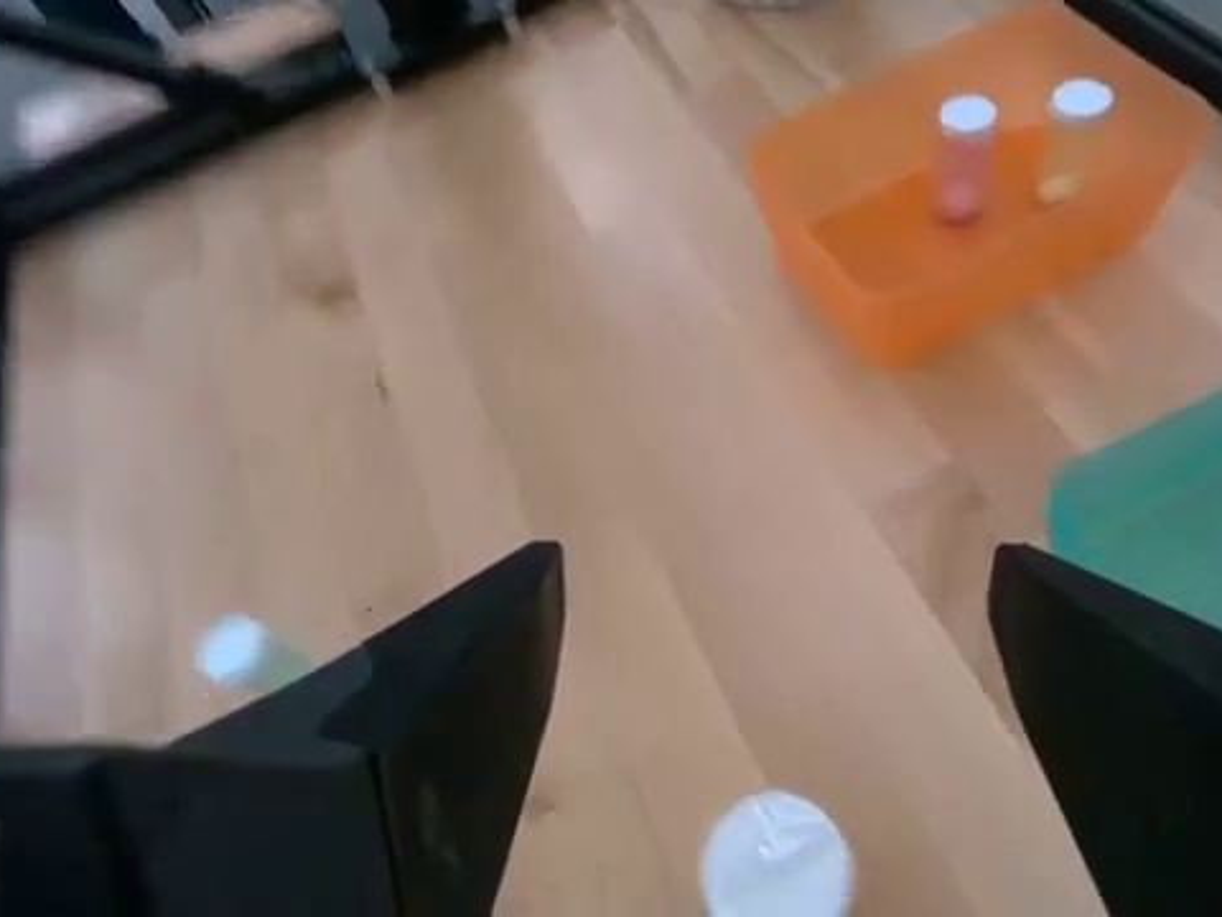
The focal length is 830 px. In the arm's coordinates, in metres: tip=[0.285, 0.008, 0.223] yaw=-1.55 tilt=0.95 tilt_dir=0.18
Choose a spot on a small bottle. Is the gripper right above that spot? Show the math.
Small bottle: pixel (966, 113)
Where the gripper would land: (858, 850)
Error right in the image ~ 0.087 m
Error up in the image ~ 0.317 m
Image right, in the arm's axes = (cos(yaw), sin(yaw)) = (cos(-1.55), sin(-1.55)) = (0.021, -1.000)
Image up, in the arm's axes = (-sin(yaw), cos(yaw)) = (1.000, 0.021)
Move = error right * image right + error up * image up = 0.087 * (0.021, -1.000) + 0.317 * (1.000, 0.021) = (0.319, -0.080) m
New position = tip + move = (0.285, 0.008) + (0.319, -0.080) = (0.604, -0.072) m
Distance to move = sqrt(0.319**2 + (-0.080)**2) = 0.329 m
Lined up (within 0.02 m)? 0.329 >= 0.02, so no
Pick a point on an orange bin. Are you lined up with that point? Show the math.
Orange bin: pixel (841, 149)
Where the gripper would land: (858, 850)
Error right in the image ~ 0.026 m (measured parallel to the ground, though from here the point appears left of the landing spot)
Error up in the image ~ 0.341 m
Image right, in the arm's axes = (cos(yaw), sin(yaw)) = (cos(-1.55), sin(-1.55)) = (0.021, -1.000)
Image up, in the arm's axes = (-sin(yaw), cos(yaw)) = (1.000, 0.021)
Move = error right * image right + error up * image up = 0.026 * (0.021, -1.000) + 0.341 * (1.000, 0.021) = (0.342, -0.019) m
New position = tip + move = (0.285, 0.008) + (0.342, -0.019) = (0.627, -0.011) m
Distance to move = sqrt(0.342**2 + (-0.019)**2) = 0.343 m
Lined up (within 0.02 m)? 0.343 >= 0.02, so no
